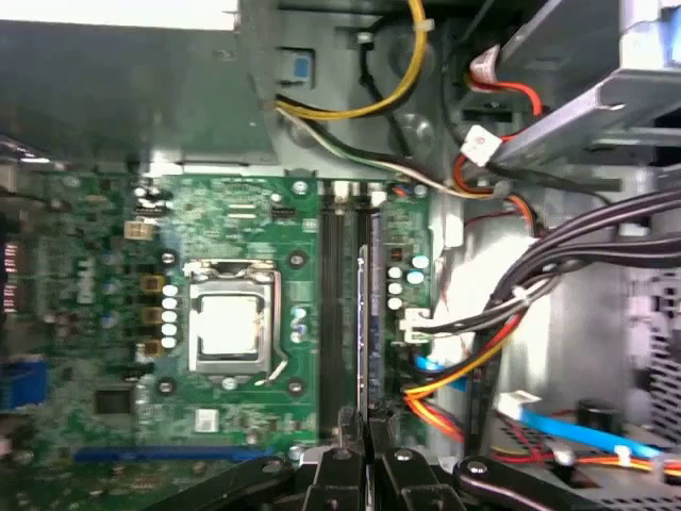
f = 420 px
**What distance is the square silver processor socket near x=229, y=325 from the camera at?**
roughly 9.5 inches

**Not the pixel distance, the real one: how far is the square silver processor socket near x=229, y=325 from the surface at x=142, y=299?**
roughly 2.1 inches

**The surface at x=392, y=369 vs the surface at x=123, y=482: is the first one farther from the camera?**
yes

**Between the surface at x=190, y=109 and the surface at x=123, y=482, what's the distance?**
roughly 7.1 inches

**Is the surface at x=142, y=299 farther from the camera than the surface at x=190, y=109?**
yes

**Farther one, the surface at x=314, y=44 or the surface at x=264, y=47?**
the surface at x=314, y=44

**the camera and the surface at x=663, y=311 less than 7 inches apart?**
no

